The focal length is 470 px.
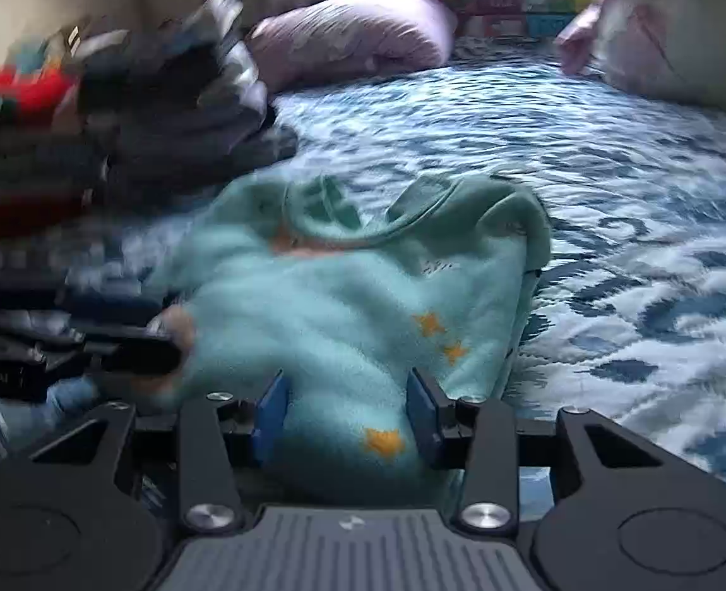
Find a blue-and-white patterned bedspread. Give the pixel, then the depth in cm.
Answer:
(670,234), 27.4 cm

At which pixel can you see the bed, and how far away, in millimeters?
[702, 284], 219 millimeters

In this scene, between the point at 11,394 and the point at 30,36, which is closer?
the point at 11,394

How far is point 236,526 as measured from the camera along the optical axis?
2.27 inches

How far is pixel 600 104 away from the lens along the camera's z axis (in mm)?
648

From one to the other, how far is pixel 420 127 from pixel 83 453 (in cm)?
62.0

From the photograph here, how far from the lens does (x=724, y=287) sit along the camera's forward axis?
0.699 feet

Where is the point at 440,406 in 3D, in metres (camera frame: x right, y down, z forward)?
(0.017, 0.025, 0.102)

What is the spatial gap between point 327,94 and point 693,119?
81.0cm

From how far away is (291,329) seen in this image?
15.7 cm

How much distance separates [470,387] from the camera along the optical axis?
0.142 meters

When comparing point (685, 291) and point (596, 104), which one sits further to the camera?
point (596, 104)

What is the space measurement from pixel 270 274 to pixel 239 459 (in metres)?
0.116

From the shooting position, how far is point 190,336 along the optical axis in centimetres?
18.1

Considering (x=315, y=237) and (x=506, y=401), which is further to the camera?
(x=315, y=237)

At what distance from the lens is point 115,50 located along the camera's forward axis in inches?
16.64

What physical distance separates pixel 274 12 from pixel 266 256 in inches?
71.74

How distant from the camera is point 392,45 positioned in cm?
114.4

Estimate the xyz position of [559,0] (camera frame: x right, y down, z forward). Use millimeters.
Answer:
(704, -1024, 1315)
